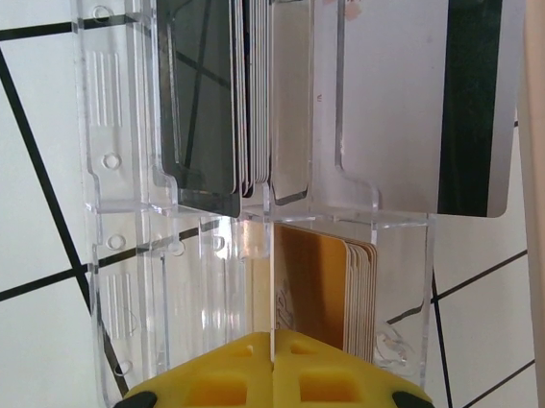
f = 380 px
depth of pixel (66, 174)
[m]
Approximately 0.161 meters.

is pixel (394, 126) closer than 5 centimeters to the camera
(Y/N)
N

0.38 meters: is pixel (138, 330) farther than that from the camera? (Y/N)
N

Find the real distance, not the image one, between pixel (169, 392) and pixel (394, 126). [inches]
Best guess: 3.6 inches.

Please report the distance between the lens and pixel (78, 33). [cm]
Roughly 15.7 centimeters.

